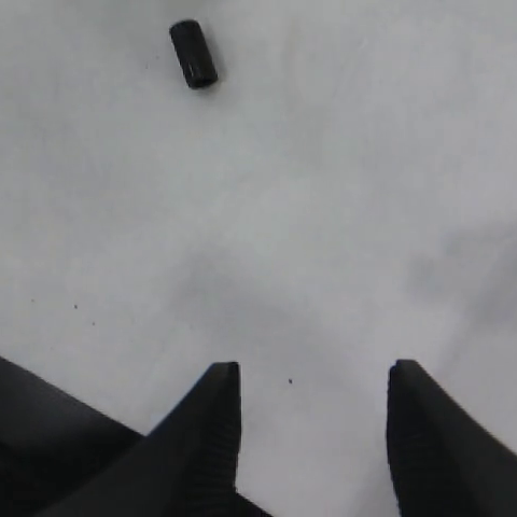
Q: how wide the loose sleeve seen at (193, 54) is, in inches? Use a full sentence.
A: To fit around the loose sleeve seen at (193, 54), the fingers should spread 0.7 in.
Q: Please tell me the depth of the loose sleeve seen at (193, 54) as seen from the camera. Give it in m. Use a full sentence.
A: The loose sleeve seen at (193, 54) lies at roughly 0.289 m from the camera.
